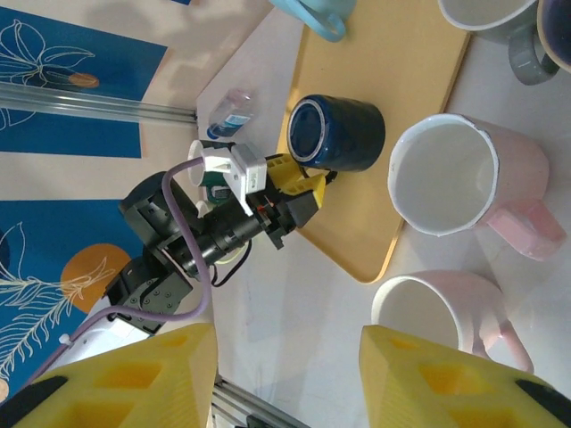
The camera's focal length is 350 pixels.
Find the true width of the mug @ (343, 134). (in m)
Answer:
It measures about 0.113 m.
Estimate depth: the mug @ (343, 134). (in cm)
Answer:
The mug @ (343, 134) sits about 37.9 cm away.
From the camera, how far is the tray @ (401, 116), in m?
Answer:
Estimated at 0.391 m.
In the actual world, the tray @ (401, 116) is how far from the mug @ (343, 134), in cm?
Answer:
I'd say 7.2 cm.
